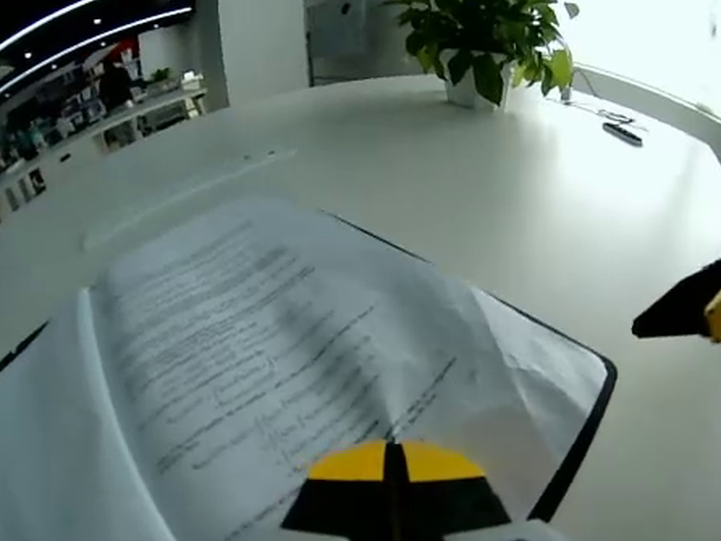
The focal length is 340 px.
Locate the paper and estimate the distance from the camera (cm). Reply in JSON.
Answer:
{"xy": [259, 356], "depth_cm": 15.4}

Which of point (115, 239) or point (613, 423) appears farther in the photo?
point (115, 239)

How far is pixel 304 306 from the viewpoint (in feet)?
0.595

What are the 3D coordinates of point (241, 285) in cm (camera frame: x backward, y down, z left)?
(-19.8, 0.8, 7.2)

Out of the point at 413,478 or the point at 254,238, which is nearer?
the point at 413,478

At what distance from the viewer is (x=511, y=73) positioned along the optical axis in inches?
21.64

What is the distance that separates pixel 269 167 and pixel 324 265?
230 millimetres

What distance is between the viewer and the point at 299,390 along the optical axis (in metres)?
0.138

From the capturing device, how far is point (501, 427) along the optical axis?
4.51 inches

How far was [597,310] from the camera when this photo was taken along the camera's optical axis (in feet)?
0.566

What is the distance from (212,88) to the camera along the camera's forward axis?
7.834 feet

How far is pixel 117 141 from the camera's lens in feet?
10.510

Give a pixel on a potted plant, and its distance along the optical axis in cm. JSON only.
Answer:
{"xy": [484, 23], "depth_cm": 47.7}

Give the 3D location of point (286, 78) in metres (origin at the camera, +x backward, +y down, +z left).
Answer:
(-2.547, -1.644, 0.657)

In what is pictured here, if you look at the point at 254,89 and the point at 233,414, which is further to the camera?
the point at 254,89

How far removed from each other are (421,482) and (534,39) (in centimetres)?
66.6

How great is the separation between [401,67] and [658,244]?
282.5 cm

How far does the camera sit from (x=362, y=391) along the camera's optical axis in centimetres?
13.6

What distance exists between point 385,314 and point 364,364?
33 millimetres
